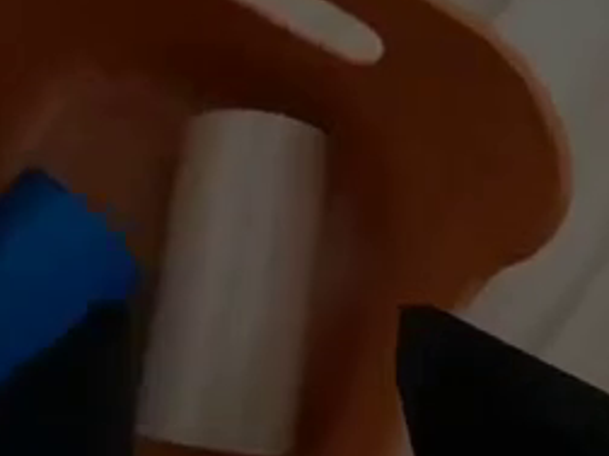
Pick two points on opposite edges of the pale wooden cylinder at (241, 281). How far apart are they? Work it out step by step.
Real size ≈ 2.5 cm
Endpoints: (163, 272), (307, 290)
Size in the image = √((307 - 163)² + (290 - 272)²) = 145 px
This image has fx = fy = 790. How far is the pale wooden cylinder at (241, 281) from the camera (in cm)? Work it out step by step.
Depth = focal length · real size / size in the image = 790 · 2.5 / 145 = 13.6 cm
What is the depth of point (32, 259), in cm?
12.2
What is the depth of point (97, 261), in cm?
12.5
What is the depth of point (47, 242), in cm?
12.3
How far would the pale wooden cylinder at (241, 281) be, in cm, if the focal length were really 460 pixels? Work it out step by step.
Depth = focal length · real size / size in the image = 460 · 2.5 / 145 = 7.9 cm
